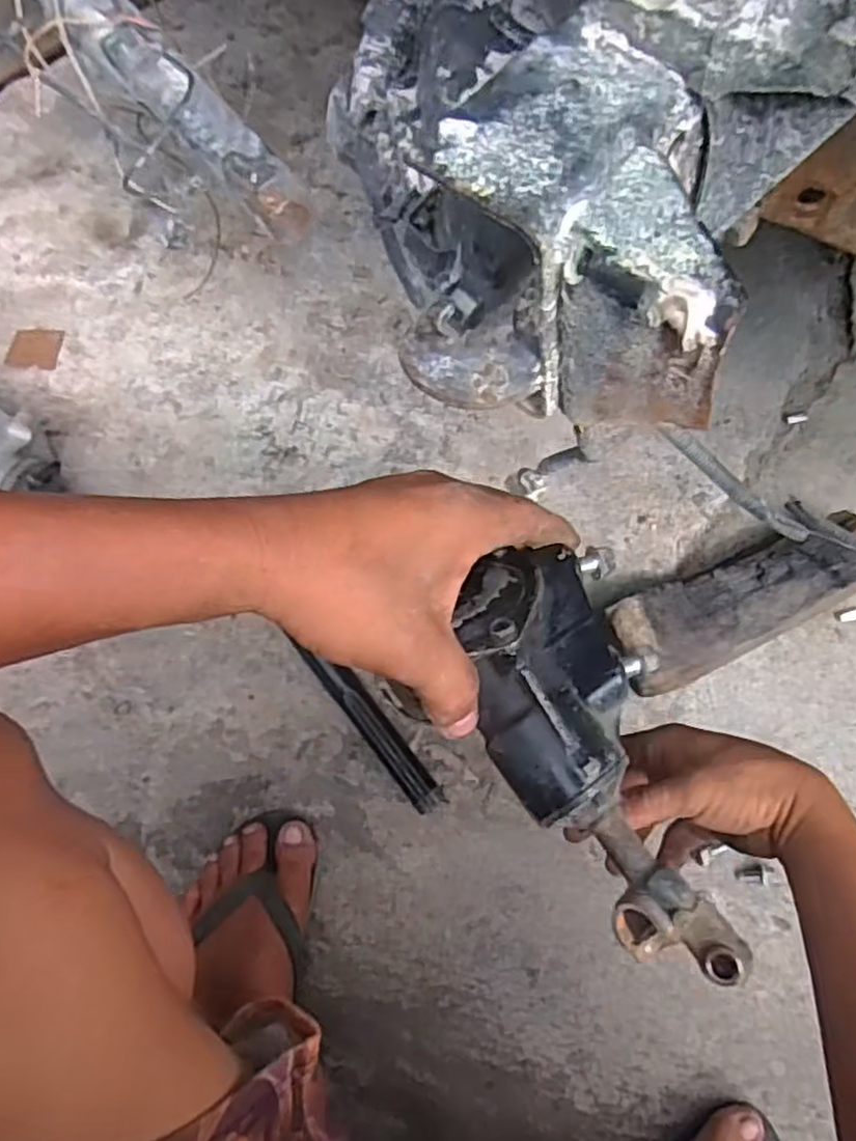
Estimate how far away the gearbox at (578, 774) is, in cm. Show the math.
Endpoints: (530, 549), (718, 985)
Actual span ~ 20.3 cm
Span in pixels = sqrt((718 - 530)**2 + (985 - 549)**2) = 475 px
Focal length ~ 750 px
Depth = focal length * actual span / span in pixels = 750 * 20.3 / 475 = 32.1 cm
